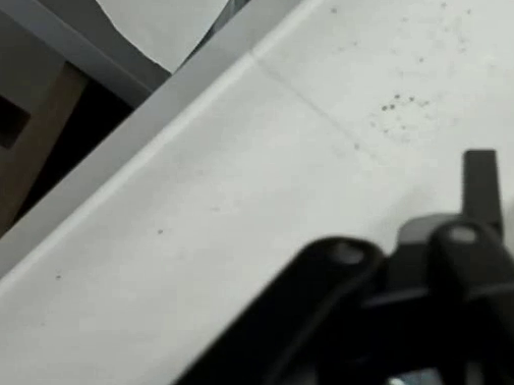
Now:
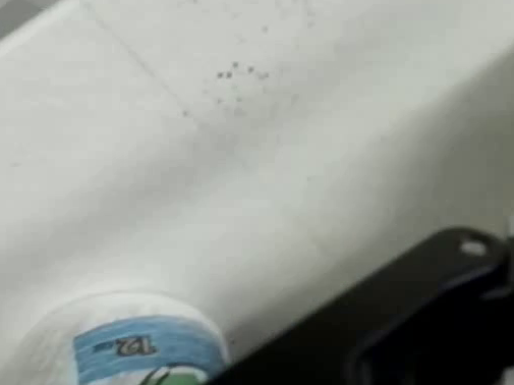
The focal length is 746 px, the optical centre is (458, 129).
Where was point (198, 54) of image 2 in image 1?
[363, 91]
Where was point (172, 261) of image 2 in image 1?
hidden
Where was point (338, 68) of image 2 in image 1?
[493, 87]
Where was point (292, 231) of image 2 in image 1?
hidden
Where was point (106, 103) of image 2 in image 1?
[286, 146]
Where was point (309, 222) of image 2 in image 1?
hidden
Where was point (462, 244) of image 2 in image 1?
on the gripper
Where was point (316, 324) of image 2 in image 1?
on the gripper
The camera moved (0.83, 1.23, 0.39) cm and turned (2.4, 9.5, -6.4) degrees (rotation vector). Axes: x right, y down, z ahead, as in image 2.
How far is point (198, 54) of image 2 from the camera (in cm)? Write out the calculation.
Same point in image 1: (363, 91)
Lens distortion: small
With the camera's turn undone = (363, 91) rotated by (-2.4, -9.5, 6.4) degrees = (237, 104)
Parallax in y = 104 - 54 = 50 px
Pixels from centre = 104 - 129 = -25 px
Depth = (focal length * move down - pixels from centre * move ahead) / parallax = (746 * 1.23 - (-25) * 0.39) / 50 = (917.58 - (-9.75)) / 50 = 927.33 / 50 = 18.5 cm
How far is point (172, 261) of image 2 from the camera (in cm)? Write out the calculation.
Same point in image 1: hidden, so can't triangulate
Depth by eye: about 21.6 cm
